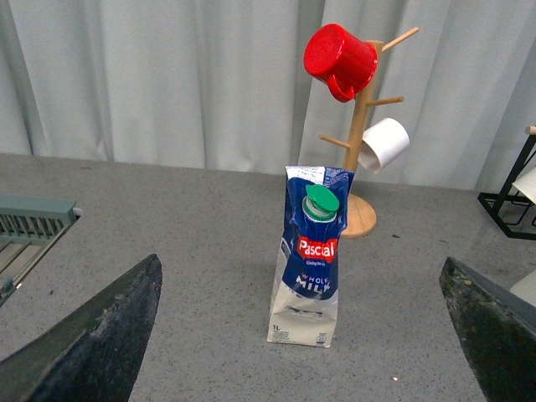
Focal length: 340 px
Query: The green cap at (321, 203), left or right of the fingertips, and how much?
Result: Seen from the wrist camera, the green cap at (321, 203) is offset from the fingertips by 37 mm right.
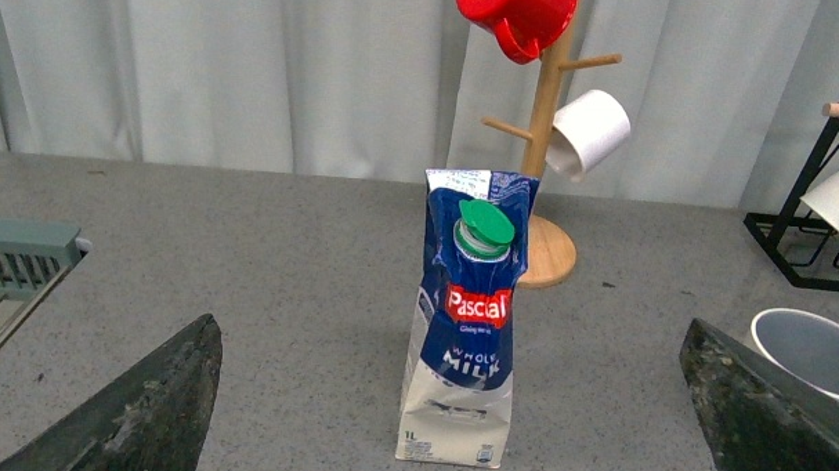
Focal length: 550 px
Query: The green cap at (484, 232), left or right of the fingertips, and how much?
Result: Seen from the wrist camera, the green cap at (484, 232) is offset from the fingertips by 37 mm right.
